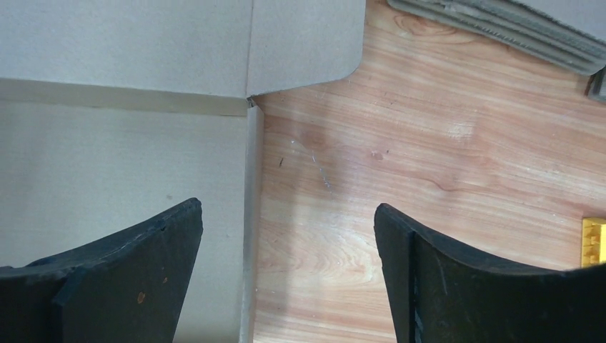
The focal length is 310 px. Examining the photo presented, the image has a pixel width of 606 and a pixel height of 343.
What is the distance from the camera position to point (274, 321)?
0.246 m

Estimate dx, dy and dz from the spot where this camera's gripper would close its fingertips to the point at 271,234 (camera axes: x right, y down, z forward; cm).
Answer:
(-1.6, 3.1, 8.5)

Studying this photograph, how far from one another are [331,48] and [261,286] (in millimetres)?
183

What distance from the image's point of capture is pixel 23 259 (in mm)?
229

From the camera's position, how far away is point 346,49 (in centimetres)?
14.5

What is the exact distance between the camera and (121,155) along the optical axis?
221mm

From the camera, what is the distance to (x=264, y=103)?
0.220 metres

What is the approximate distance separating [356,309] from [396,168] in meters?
0.118

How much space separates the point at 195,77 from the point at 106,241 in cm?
9.4

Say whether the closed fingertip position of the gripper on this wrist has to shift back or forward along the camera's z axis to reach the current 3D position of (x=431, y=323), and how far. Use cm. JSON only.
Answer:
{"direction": "back", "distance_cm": 6.6}

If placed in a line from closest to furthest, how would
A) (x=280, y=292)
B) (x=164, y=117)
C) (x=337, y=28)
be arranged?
(x=337, y=28), (x=164, y=117), (x=280, y=292)

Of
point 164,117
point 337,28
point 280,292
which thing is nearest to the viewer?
point 337,28

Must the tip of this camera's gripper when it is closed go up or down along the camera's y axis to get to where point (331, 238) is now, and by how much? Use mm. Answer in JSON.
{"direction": "down", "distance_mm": 35}

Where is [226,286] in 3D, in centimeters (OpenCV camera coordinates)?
(-5.8, 9.1, 23.9)

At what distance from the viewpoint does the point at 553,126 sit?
0.231 m

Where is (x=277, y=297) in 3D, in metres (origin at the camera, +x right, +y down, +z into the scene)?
(-0.018, 0.102, 0.243)

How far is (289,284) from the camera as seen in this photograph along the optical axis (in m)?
0.242

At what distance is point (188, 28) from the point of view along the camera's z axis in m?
0.156

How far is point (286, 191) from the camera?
23.0cm

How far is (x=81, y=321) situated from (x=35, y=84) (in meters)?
0.158

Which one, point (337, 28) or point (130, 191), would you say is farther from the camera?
point (130, 191)

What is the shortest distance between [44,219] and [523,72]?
37.1cm

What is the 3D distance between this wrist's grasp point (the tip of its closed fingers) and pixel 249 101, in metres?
0.059

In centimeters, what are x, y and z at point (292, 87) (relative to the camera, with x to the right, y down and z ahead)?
(-0.4, -4.0, 15.0)

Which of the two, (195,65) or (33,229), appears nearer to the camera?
(195,65)

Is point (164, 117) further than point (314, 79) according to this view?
Yes

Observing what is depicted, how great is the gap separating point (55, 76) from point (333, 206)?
185 mm
